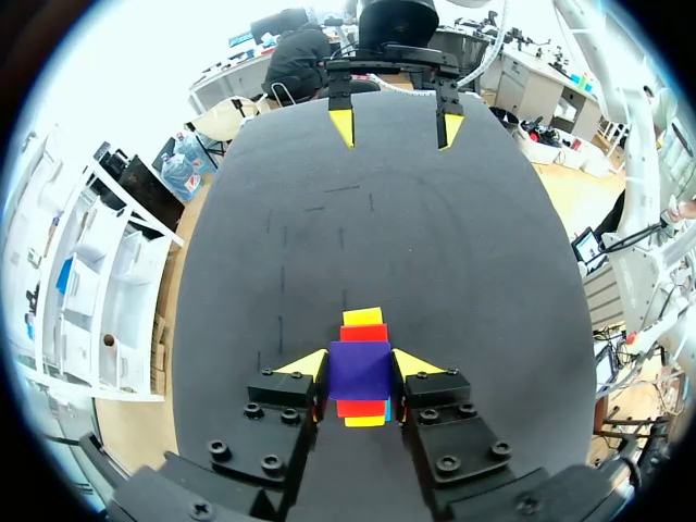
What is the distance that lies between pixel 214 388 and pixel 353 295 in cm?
24.6

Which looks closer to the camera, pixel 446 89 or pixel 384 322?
pixel 446 89

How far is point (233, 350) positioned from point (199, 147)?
196.0 centimetres

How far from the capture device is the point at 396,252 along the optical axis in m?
0.295

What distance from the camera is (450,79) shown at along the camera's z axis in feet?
0.530

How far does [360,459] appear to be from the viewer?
196 millimetres

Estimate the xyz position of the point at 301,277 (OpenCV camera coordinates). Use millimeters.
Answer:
(-75, 16, 297)

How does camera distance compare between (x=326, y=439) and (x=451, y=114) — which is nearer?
(x=451, y=114)

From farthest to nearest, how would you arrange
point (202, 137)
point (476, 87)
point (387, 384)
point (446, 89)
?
point (202, 137) → point (476, 87) → point (446, 89) → point (387, 384)

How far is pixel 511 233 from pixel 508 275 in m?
0.072

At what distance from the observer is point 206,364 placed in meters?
0.259

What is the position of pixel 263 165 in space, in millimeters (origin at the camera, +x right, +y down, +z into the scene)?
(-193, -203, 407)

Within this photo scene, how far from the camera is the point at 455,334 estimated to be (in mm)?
245

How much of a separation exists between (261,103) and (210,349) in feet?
5.370

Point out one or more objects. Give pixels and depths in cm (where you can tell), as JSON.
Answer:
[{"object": "purple cube", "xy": [359, 369], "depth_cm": 10.1}, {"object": "red cubes", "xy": [363, 334]}]

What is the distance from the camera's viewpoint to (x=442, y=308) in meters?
0.259

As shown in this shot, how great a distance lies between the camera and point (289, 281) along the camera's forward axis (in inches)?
11.70

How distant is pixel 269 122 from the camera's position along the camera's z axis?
0.490 meters
